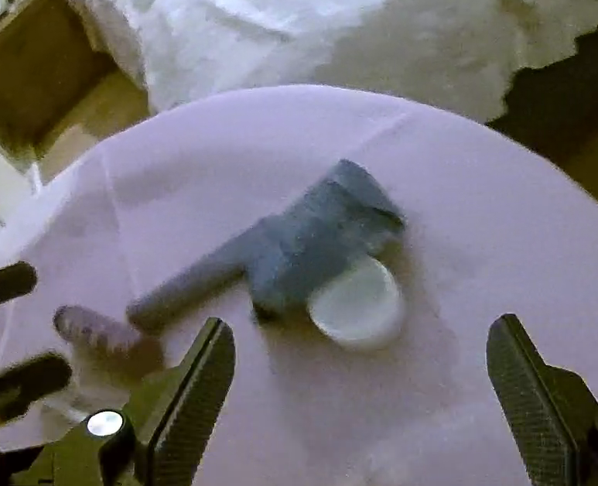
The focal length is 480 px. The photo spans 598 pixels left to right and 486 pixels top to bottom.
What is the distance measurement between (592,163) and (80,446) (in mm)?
898

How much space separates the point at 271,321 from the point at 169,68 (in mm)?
462

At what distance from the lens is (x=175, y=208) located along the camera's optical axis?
29.0 cm

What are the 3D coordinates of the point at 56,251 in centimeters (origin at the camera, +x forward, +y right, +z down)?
(32.5, -18.2, 0.9)

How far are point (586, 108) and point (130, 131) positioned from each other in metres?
0.692

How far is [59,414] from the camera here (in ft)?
0.821

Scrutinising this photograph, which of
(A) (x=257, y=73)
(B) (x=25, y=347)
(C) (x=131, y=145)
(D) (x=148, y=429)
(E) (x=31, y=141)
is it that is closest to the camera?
(D) (x=148, y=429)

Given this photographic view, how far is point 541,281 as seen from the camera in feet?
0.568

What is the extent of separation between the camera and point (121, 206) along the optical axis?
315 mm

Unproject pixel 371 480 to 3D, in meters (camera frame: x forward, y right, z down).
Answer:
(0.165, 0.025, 0.091)

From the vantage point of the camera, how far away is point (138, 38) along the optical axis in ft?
2.360

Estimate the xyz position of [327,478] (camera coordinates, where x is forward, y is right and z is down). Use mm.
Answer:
(173, 9, 93)

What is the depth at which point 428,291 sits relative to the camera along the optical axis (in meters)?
0.194

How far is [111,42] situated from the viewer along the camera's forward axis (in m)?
1.398

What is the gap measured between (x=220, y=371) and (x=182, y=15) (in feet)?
1.989

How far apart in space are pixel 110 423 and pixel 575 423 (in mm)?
83

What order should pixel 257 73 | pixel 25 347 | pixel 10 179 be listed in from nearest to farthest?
pixel 25 347 < pixel 257 73 < pixel 10 179

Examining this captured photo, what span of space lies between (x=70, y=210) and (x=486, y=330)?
0.308 m

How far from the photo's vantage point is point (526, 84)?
1.758 feet

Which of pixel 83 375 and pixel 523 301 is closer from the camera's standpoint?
pixel 523 301

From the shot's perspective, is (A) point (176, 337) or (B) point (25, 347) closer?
(A) point (176, 337)

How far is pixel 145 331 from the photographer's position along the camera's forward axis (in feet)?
0.805

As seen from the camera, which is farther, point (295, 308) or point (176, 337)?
point (176, 337)
